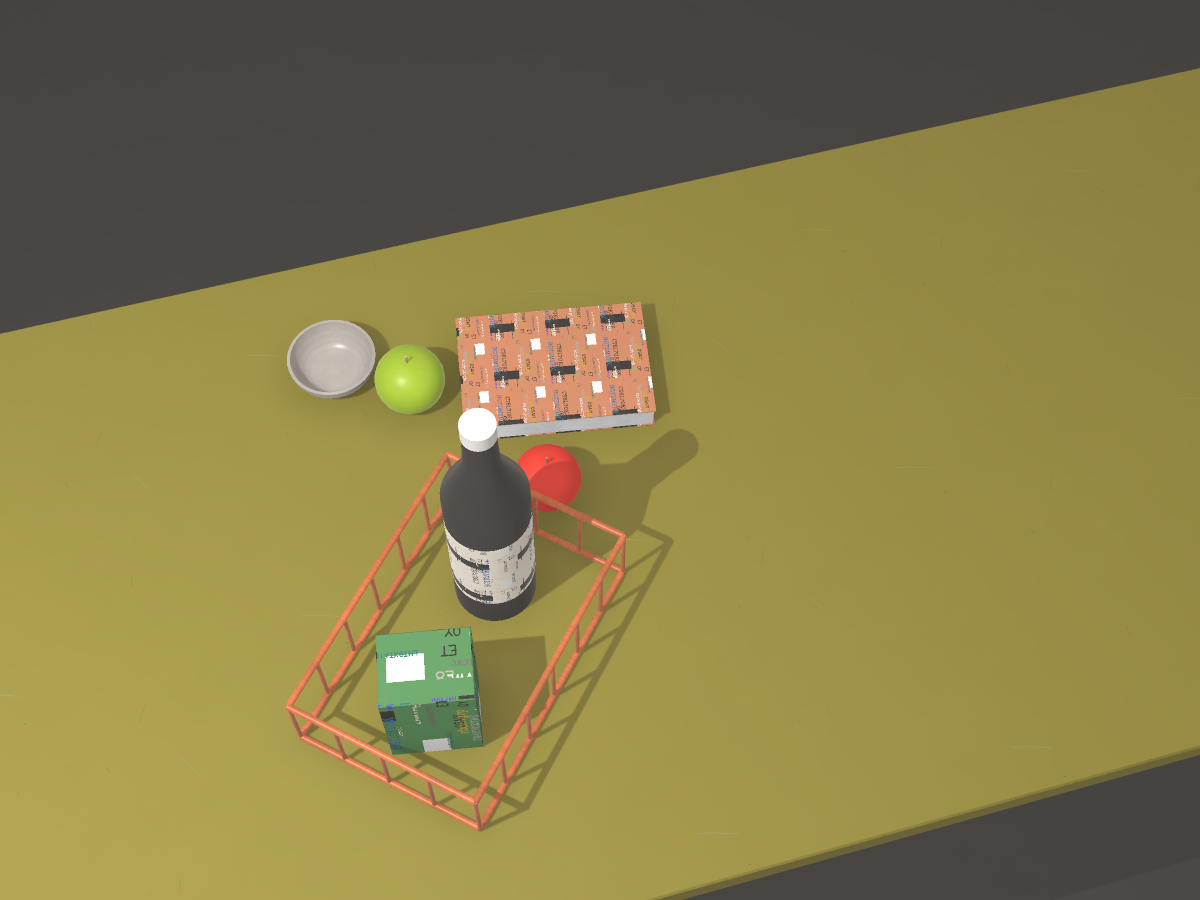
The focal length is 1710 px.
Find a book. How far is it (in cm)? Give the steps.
Position in the image: (557, 369)
Endpoints: (460, 380), (648, 363)
Size in the image = √((648 − 460)² + (380 − 363)²) = 189 px
True size ≈ 18.5 cm
Depth = focal length × true size ÷ size in the image = 1710 × 18.5 ÷ 189 = 167.4 cm
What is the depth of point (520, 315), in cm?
170.4
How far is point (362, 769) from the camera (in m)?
1.50
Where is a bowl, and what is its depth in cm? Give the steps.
Position in the image: (331, 358)
Endpoints: (287, 359), (374, 359)
Size in the image = 374 − 287 = 87 px
True size ≈ 8.5 cm
Depth = focal length × true size ÷ size in the image = 1710 × 8.5 ÷ 87 = 167.1 cm
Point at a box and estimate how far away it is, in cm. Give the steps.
Position in the image: (429, 690)
Endpoints: (378, 695), (478, 686)
Size in the image = √((478 − 378)² + (695 − 686)²) = 100 px
True size ≈ 8.3 cm
Depth = focal length × true size ÷ size in the image = 1710 × 8.3 ÷ 100 = 141.9 cm
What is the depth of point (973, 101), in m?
2.69
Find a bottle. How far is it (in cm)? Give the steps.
Position in the image: (488, 523)
Endpoints: (443, 517), (531, 511)
Size in the image = √((531 − 443)² + (517 − 511)²) = 88 px
True size ≈ 7.3 cm
Depth = focal length × true size ÷ size in the image = 1710 × 7.3 ÷ 88 = 141.9 cm
